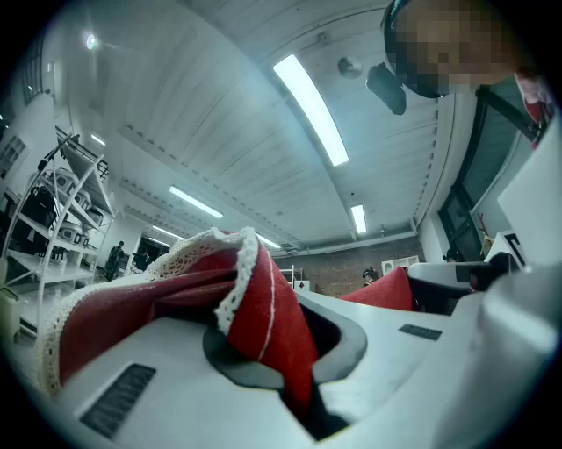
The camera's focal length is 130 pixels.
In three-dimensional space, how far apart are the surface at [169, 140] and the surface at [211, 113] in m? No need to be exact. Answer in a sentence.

Measured point to point, the surface at [169, 140] and the surface at [211, 113] are 0.9 meters apart.

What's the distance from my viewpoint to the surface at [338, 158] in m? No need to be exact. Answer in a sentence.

Measured from the camera, the surface at [338, 158] is 1.4 meters away.

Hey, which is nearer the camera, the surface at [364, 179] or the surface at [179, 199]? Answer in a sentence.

Of the surface at [364, 179] and the surface at [179, 199], the lower depth value goes to the surface at [364, 179].

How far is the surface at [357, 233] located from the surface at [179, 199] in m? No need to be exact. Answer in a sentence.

The distance from the surface at [357, 233] to the surface at [179, 199] is 5.1 meters.

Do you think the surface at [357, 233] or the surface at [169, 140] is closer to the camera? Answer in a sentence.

From the camera's viewpoint, the closer of the surface at [357, 233] and the surface at [169, 140] is the surface at [169, 140].

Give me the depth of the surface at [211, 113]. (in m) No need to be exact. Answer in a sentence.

The range from the camera to the surface at [211, 113] is 1.3 meters.

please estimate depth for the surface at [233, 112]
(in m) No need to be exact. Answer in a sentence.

From where the picture was taken, the surface at [233, 112] is about 1.3 meters away.

